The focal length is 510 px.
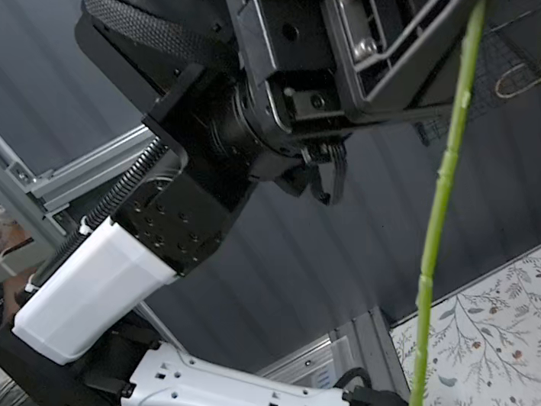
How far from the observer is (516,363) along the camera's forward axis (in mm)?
555

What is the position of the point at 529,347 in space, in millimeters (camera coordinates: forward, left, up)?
(561, -313, -164)

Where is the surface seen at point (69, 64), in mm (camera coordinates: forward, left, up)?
(625, 203, 136)

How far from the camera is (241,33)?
0.208 m

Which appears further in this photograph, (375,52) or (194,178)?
(194,178)

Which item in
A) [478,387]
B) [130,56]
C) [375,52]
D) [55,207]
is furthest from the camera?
[55,207]

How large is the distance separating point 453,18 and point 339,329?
0.671 meters

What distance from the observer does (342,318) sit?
79.2cm

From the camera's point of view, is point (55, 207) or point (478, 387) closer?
point (478, 387)

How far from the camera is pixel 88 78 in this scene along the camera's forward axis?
63.2 cm

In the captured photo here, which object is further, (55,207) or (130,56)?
(55,207)

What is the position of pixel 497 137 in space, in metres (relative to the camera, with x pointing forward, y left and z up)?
(0.677, -0.319, 0.087)

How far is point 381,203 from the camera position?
718 millimetres

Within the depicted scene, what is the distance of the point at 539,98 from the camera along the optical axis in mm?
654

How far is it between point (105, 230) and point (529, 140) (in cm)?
57.3

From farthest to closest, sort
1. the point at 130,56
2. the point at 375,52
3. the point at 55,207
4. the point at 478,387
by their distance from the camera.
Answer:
the point at 55,207 → the point at 478,387 → the point at 130,56 → the point at 375,52

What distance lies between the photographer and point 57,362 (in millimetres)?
464

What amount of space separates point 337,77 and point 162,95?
0.399ft

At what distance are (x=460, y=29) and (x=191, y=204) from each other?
187 millimetres

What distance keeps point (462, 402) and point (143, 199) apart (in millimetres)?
435

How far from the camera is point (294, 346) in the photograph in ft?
2.635

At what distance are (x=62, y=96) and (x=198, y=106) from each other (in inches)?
15.13

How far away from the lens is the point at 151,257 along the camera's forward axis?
1.189 feet
